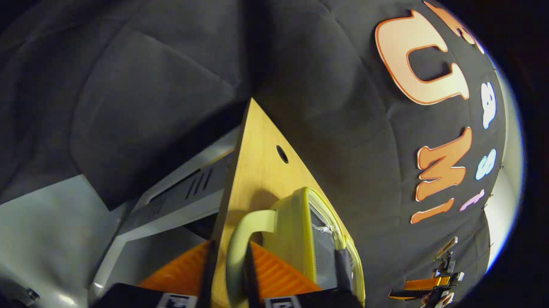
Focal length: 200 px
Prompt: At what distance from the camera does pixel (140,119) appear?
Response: 441 millimeters

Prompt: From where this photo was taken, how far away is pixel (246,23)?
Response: 381 millimeters

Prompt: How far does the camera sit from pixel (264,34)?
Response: 410 millimeters

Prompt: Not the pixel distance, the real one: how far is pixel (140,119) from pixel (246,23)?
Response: 420 millimeters

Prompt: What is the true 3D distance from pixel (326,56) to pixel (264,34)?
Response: 173 millimeters

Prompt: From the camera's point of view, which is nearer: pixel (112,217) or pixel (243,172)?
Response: Pixel (243,172)

